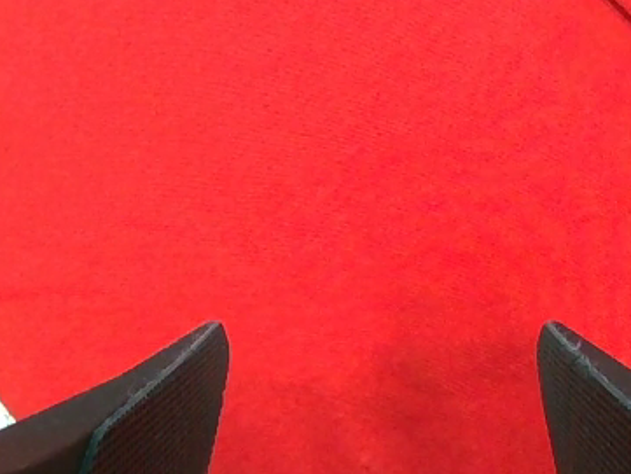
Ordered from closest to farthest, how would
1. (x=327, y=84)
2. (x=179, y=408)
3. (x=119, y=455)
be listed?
(x=119, y=455) → (x=179, y=408) → (x=327, y=84)

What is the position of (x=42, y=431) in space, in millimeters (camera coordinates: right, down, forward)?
(-35, 25, 92)

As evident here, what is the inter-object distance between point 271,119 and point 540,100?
94mm

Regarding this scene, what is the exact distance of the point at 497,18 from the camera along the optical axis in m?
0.227

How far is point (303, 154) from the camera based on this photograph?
0.244 metres

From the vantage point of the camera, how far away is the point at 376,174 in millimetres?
236

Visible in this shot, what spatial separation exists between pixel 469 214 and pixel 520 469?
8.5 cm

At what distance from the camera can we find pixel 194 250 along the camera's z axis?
25.3cm

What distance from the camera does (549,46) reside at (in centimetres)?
22.1

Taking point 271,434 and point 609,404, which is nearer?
point 609,404

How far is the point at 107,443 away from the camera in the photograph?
0.297ft

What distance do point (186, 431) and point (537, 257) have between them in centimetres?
13.7

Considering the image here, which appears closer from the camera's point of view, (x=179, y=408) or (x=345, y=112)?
(x=179, y=408)

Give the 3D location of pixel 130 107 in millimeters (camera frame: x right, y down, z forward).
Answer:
(-69, -48, 266)

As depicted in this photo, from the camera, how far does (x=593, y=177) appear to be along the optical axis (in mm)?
214

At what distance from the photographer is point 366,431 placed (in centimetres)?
23.0

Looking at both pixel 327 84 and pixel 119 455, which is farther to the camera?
pixel 327 84

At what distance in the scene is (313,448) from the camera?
0.772 feet

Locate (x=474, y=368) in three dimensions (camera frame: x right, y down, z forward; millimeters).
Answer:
(52, 43, 221)

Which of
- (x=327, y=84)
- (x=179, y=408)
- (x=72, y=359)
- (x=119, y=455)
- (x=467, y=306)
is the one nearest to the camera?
(x=119, y=455)

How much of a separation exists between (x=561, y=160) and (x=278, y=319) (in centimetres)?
11.0

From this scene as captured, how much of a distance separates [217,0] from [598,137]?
0.477ft
